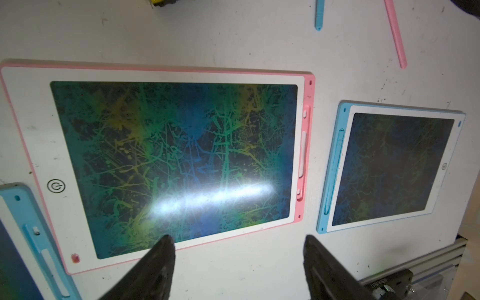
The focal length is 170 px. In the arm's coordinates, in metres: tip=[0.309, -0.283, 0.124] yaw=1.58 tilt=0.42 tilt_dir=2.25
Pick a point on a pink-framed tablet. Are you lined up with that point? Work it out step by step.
Pink-framed tablet: at (160, 151)
Going straight down, the gripper lands at: (208, 176)
Offset right in the image ≈ -0.048 m
Offset up in the image ≈ 0.031 m
Image right, in the arm's axes = (cos(yaw), sin(yaw)) = (cos(1.58), sin(1.58)) = (-0.009, 1.000)
Image up, in the arm's axes = (-sin(yaw), cos(yaw)) = (-1.000, -0.009)
Move = offset right × image right + offset up × image up = -0.048 × (-0.009, 1.000) + 0.031 × (-1.000, -0.009) = (-0.031, -0.048) m
New position = tip + move = (0.309, -0.283) + (-0.031, -0.048) = (0.278, -0.331) m
Distance to move = √((-0.031)² + (-0.048)²) = 0.057 m
Lined up (within 0.02 m)? 0.057 ≥ 0.02, so no
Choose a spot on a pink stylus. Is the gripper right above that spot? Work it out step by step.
Pink stylus: at (397, 31)
Going straight down, the gripper lands at: (208, 176)
Offset right in the image ≈ 0.257 m
Offset up in the image ≈ 0.165 m
Image right, in the arm's axes = (cos(yaw), sin(yaw)) = (cos(1.58), sin(1.58)) = (-0.009, 1.000)
Image up, in the arm's axes = (-sin(yaw), cos(yaw)) = (-1.000, -0.009)
Move = offset right × image right + offset up × image up = 0.257 × (-0.009, 1.000) + 0.165 × (-1.000, -0.009) = (-0.167, 0.256) m
New position = tip + move = (0.309, -0.283) + (-0.167, 0.256) = (0.142, -0.027) m
Distance to move = √((-0.167)² + 0.256²) = 0.306 m
Lined up (within 0.02 m)? 0.306 ≥ 0.02, so no
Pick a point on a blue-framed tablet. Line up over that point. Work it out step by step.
Blue-framed tablet: at (394, 145)
Going straight down, the gripper lands at: (208, 176)
Offset right in the image ≈ 0.293 m
Offset up in the image ≈ 0.017 m
Image right, in the arm's axes = (cos(yaw), sin(yaw)) = (cos(1.58), sin(1.58)) = (-0.009, 1.000)
Image up, in the arm's axes = (-sin(yaw), cos(yaw)) = (-1.000, -0.009)
Move = offset right × image right + offset up × image up = 0.293 × (-0.009, 1.000) + 0.017 × (-1.000, -0.009) = (-0.020, 0.293) m
New position = tip + move = (0.309, -0.283) + (-0.020, 0.293) = (0.289, 0.010) m
Distance to move = √((-0.020)² + 0.293²) = 0.294 m
Lined up already (within 0.02 m)? 0.294 ≥ 0.02, so no
